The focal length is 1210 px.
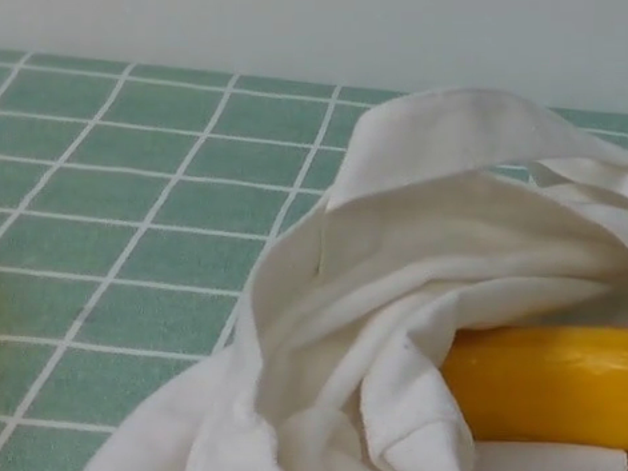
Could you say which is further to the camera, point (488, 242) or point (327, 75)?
point (327, 75)

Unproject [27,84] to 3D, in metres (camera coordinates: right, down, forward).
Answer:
(-0.129, -0.068, 0.602)

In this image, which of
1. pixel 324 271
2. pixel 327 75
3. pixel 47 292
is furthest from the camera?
pixel 327 75

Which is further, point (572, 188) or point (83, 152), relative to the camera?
point (83, 152)

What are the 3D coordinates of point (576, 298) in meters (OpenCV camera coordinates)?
(0.077, 0.018, 0.354)

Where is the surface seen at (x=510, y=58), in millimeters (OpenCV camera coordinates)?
(92, -84, 574)

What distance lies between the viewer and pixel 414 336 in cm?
31.9

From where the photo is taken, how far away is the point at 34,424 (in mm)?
388

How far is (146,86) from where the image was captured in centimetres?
59.6

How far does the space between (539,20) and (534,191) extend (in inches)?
9.41

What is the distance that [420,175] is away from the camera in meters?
0.34

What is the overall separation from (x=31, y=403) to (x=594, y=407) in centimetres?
17.8

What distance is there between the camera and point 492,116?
0.34 m

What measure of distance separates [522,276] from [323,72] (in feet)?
0.89

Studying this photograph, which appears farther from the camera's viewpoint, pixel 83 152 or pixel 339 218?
pixel 83 152

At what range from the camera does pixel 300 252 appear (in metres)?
0.33

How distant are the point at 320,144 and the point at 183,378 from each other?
226 millimetres

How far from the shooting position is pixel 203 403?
31.9 centimetres

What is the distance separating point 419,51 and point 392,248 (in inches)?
10.17

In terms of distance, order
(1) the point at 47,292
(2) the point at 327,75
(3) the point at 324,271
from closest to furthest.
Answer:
(3) the point at 324,271 → (1) the point at 47,292 → (2) the point at 327,75

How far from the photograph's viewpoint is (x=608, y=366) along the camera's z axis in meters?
0.32

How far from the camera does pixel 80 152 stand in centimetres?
54.2
